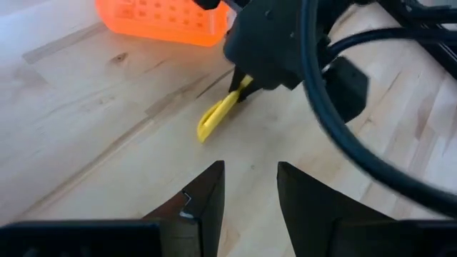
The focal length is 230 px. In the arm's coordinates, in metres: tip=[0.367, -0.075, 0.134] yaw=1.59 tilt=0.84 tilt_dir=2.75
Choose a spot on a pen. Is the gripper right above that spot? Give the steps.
Pen: at (222, 113)
Going straight down, the gripper lands at: (187, 198)
Error right in the picture ≈ 0.027 m
Error up in the picture ≈ 0.086 m
Picture right, in the arm's axes = (cos(yaw), sin(yaw)) = (cos(1.59), sin(1.59)) = (-0.019, 1.000)
Picture up, in the arm's axes = (-sin(yaw), cos(yaw)) = (-1.000, -0.019)
Move = error right × picture right + error up × picture up = 0.027 × (-0.019, 1.000) + 0.086 × (-1.000, -0.019) = (-0.087, 0.025) m
Target = tip + move = (0.367, -0.075) + (-0.087, 0.025) = (0.280, -0.050) m
Length of the move = √((-0.087)² + 0.025²) = 0.091 m
Lined up (within 0.02 m)? 0.091 ≥ 0.02, so no
